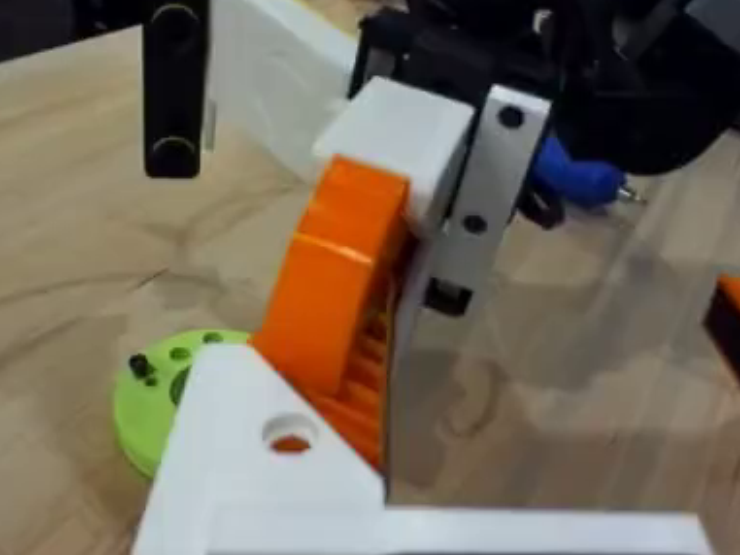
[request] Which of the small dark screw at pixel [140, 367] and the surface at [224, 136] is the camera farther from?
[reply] The surface at [224, 136].
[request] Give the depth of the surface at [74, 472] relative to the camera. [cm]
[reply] 31.7 cm.
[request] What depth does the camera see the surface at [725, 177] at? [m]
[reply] 0.650 m.
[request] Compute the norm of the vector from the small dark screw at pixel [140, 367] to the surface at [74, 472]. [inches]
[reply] 2.1 in.
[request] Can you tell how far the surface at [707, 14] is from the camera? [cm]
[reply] 27.5 cm.
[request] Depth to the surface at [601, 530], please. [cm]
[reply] 8.4 cm.
